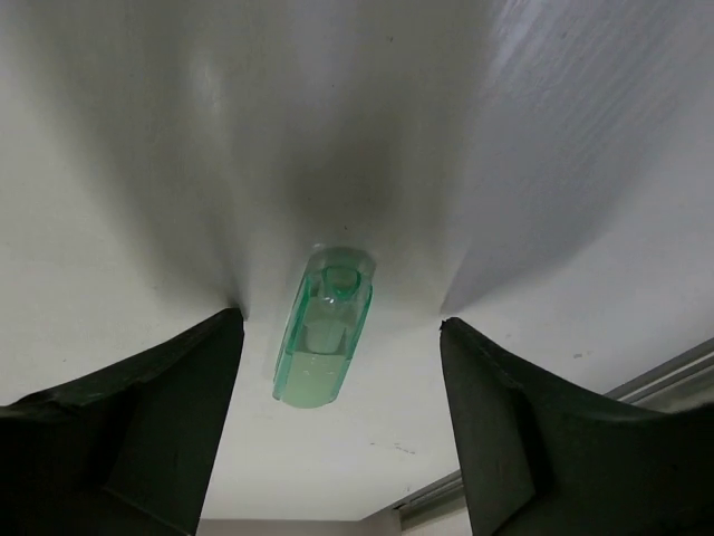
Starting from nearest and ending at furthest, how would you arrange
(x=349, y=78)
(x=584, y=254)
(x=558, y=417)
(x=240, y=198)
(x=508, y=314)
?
(x=558, y=417) < (x=349, y=78) < (x=240, y=198) < (x=584, y=254) < (x=508, y=314)

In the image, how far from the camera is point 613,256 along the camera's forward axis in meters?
0.132

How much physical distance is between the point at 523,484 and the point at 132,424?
70 mm

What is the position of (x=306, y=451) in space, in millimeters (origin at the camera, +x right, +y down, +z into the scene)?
(-33, 115, 280)

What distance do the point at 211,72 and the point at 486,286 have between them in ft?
0.332

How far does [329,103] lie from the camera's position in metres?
0.089

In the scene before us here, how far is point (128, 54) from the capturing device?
0.079 meters

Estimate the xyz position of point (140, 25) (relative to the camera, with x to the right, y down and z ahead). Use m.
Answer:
(-0.038, -0.043, 0.075)

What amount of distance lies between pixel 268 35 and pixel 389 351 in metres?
0.126

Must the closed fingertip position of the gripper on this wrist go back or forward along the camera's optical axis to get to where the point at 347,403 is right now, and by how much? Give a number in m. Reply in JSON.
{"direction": "forward", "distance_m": 0.069}

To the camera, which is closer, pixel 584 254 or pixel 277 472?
pixel 584 254

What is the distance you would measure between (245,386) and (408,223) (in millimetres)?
122

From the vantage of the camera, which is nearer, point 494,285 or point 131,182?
point 131,182

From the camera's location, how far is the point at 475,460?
105 millimetres

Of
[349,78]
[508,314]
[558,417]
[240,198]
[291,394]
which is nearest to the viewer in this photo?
[558,417]

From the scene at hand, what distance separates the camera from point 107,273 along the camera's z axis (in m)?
0.129

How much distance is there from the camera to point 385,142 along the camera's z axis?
97 millimetres

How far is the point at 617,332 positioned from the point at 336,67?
0.494 feet

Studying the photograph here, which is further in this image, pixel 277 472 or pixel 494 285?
pixel 277 472

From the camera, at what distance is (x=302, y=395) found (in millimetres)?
178

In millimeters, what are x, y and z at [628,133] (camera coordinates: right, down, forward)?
(61, -31, 97)

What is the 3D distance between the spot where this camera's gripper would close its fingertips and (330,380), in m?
0.032

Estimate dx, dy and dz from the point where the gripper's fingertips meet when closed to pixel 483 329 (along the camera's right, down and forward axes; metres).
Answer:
(0.054, 0.005, 0.015)

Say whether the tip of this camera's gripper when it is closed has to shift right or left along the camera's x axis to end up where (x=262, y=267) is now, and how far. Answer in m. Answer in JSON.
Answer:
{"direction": "left", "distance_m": 0.022}

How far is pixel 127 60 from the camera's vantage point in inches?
3.16

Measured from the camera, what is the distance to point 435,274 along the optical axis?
13.6 centimetres

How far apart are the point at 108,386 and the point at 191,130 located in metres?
0.054
